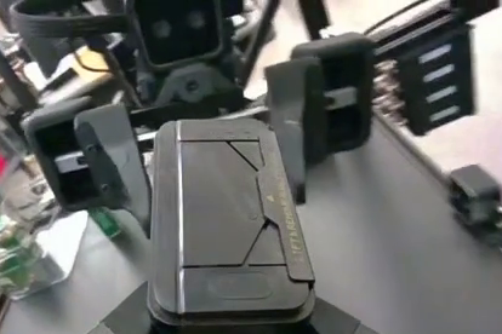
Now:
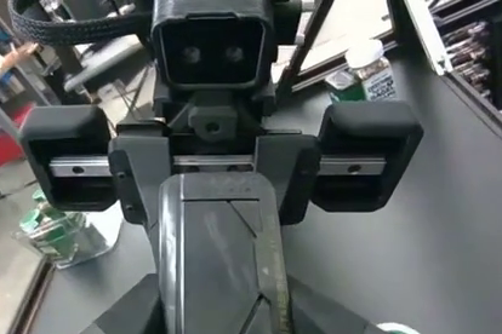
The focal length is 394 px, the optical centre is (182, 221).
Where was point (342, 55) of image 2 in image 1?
hidden
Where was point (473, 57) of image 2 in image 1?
[390, 90]
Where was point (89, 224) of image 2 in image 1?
[45, 254]
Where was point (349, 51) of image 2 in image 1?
hidden
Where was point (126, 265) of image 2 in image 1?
[85, 290]
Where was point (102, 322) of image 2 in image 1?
on the gripper
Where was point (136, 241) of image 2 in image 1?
[91, 268]
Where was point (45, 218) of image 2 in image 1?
out of view
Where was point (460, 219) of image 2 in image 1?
[375, 228]
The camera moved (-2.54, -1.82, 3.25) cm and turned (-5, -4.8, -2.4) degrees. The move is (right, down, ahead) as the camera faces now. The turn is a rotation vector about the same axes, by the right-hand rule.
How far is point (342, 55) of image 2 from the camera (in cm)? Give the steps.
Match in image 1: hidden, so can't triangulate
Estimated depth: about 71.6 cm
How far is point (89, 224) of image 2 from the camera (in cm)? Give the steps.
Match in image 1: (45, 254)
Lens distortion: small
With the camera's turn undone = (45, 254) rotated by (5, 4.8, 2.4) degrees = (81, 214)
Parallax in y = 214 - 224 = -10 px
Pixels from centre = 214 - 221 = -7 px
Depth = (focal length * move down - pixels from centre * move ahead) / parallax = (394 * (-1.82) - (-7) * 3.25) / (-10) = (-717.08 - (-22.75)) / (-10) = -694.33 / (-10) = 69.4 cm
